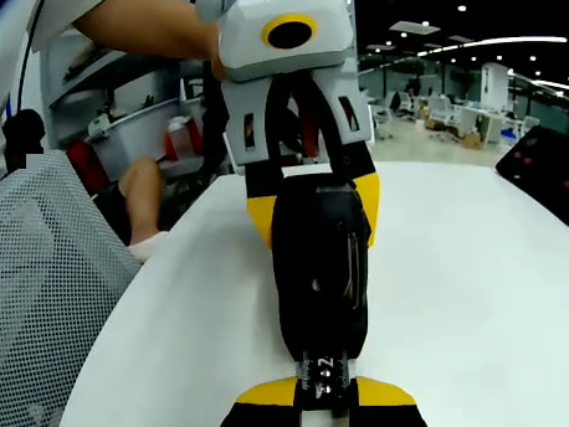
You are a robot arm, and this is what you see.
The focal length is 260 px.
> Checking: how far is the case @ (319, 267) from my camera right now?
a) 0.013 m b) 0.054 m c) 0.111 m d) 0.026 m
c
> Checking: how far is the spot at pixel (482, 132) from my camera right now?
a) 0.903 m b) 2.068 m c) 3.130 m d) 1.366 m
c
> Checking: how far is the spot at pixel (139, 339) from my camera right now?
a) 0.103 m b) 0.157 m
b
